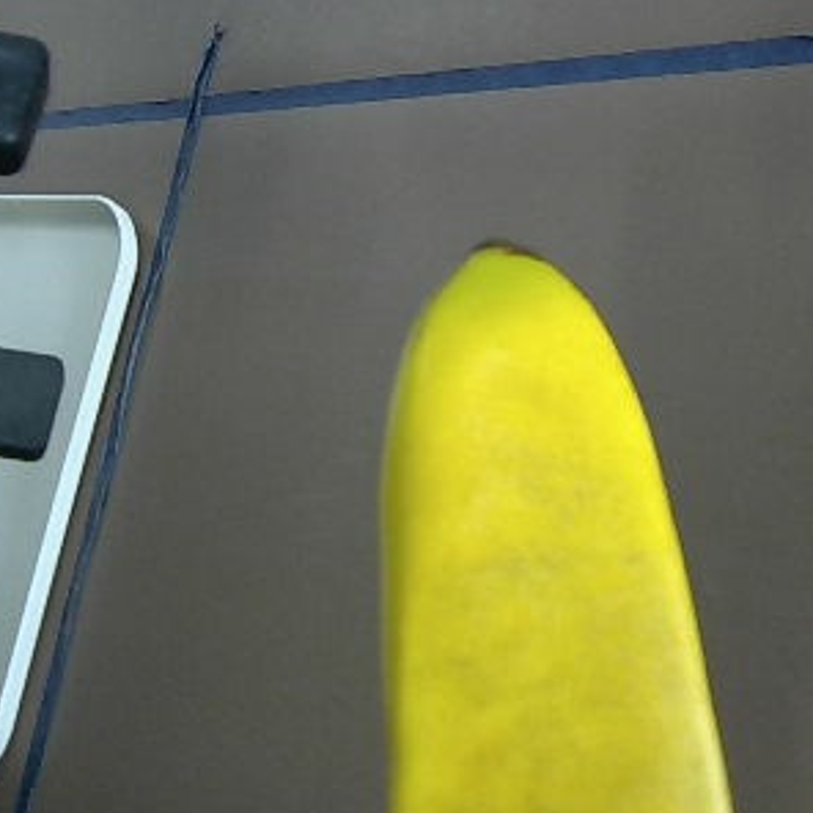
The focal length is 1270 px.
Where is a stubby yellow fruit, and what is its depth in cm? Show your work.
Pixel: (561, 786)
Opposite edges: (387, 612), (691, 603)
Size in the image = √((691 - 387)² + (612 - 603)²) = 304 px
Actual size ≈ 3.1 cm
Depth = focal length × actual size / size in the image = 1270 × 3.1 / 304 = 13.0 cm
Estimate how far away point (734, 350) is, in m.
0.386
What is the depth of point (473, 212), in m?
0.465
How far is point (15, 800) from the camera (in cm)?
52.7
